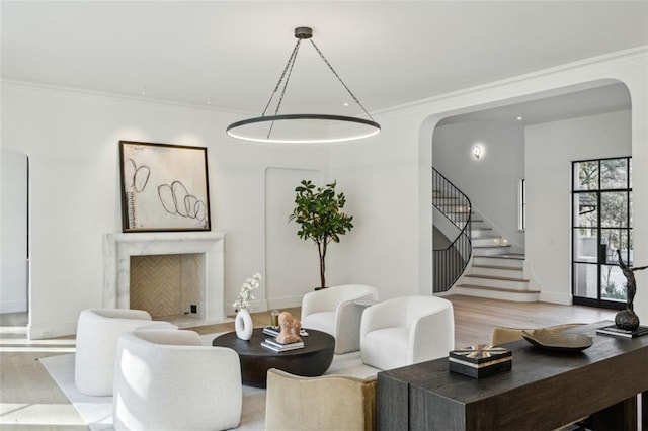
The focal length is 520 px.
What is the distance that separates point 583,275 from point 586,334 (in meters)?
6.34

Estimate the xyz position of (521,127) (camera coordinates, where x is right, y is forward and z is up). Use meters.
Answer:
(4.23, 11.11, 1.87)

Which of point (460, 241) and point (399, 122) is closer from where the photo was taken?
point (399, 122)

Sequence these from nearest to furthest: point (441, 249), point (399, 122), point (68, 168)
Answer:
point (68, 168) < point (399, 122) < point (441, 249)

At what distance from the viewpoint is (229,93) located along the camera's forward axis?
6746mm

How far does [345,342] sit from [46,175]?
13.6 feet

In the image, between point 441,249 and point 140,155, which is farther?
point 441,249

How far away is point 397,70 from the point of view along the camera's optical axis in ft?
18.7

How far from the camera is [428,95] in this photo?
6.91 metres

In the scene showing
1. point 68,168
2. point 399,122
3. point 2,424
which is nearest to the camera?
point 2,424

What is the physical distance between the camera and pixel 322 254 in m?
8.79

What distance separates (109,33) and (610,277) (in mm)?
8042

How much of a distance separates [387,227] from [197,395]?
4.89 meters

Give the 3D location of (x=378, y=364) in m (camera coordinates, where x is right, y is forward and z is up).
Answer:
(0.52, 4.95, -1.42)

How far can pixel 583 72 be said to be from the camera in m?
5.46

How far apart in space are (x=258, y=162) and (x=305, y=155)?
2.91 feet

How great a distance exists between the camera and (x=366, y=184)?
830cm

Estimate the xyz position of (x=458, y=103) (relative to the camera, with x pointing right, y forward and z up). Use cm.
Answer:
(174, 673, 145)

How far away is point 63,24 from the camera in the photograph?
4.31 meters

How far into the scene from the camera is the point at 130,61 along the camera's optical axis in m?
5.33

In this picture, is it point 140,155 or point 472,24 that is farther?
point 140,155

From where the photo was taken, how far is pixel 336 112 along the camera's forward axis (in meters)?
7.88

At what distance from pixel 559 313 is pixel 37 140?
7.68 meters
